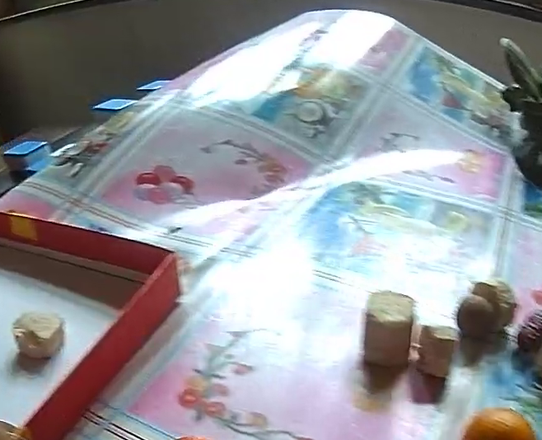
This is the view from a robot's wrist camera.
<question>depth from camera for the tray near column 99, row 350
Measure in meters. Leave out the unit.</question>
<answer>0.214</answer>
<question>What's the distance between the patterned plastic cloth near column 263, row 210 and the brown fruit near column 475, row 315? Measure in meters. Leave out the unit.</question>
<answer>0.178</answer>
<question>distance from camera to the brown fruit near column 475, row 315? Measure in meters. Leave out the unit.</question>
<answer>0.245</answer>
<question>What's the depth to the patterned plastic cloth near column 263, row 210? Measure in meters. Leave out the unit.</question>
<answer>0.375</answer>
<question>Camera distance of the spot at pixel column 39, row 186? Measure in meters. Leave out the unit.</question>
<answer>0.393</answer>
<question>nearer the camera? the spot at pixel column 392, row 3 or the spot at pixel column 299, row 105</question>
<answer>spot at pixel column 299, row 105</answer>
<question>What's the z-distance of the spot at pixel column 269, row 222 from the camera? Measure in meters. Leave out the unit.</question>
<answer>0.360</answer>
<question>The spot at pixel column 327, row 140 and the spot at pixel column 16, row 93: which one is nearer to the camera?</question>
<answer>spot at pixel column 327, row 140</answer>
